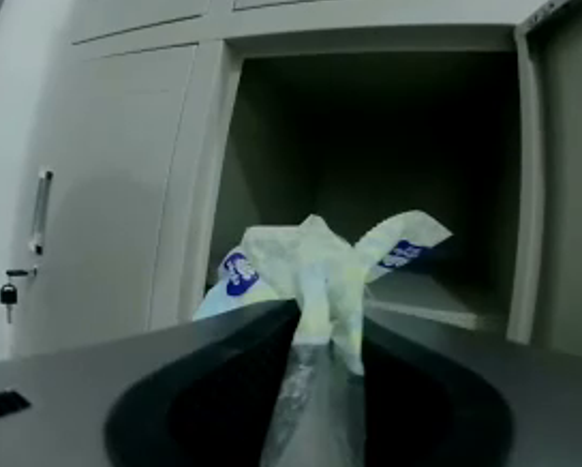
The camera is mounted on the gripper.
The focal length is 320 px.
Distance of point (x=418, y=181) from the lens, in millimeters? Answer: approximately 562 mm
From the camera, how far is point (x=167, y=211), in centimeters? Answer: approximately 28.1 cm
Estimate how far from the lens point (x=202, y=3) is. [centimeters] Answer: approximately 26.6 cm
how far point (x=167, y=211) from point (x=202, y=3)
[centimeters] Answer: approximately 20.9 cm
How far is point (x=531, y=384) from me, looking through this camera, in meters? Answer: approximately 0.054 m
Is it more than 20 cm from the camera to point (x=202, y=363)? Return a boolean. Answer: false
